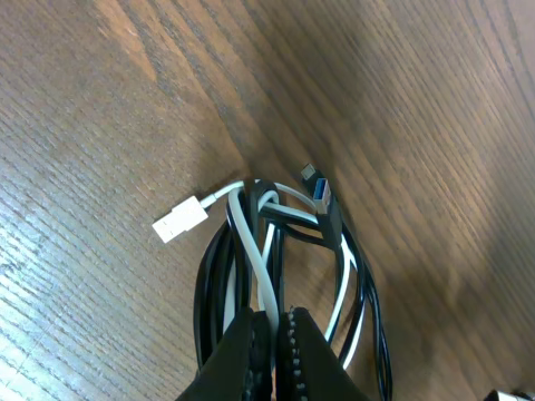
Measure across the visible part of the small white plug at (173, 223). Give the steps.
Real size ~ 2.6 cm
Opposite edges: (158, 234), (201, 205)
Size in the image = sqrt((201 - 158)**2 + (234 - 205)**2) = 52 px
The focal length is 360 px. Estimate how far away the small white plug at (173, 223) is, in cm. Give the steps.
Distance = focal length * real size / size in the image = 360 * 2.6 / 52 = 18.0 cm
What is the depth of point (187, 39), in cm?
18.6
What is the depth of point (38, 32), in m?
0.162
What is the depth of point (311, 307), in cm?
22.3
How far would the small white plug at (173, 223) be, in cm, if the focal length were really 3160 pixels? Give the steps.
Distance = focal length * real size / size in the image = 3160 * 2.6 / 52 = 158.0 cm
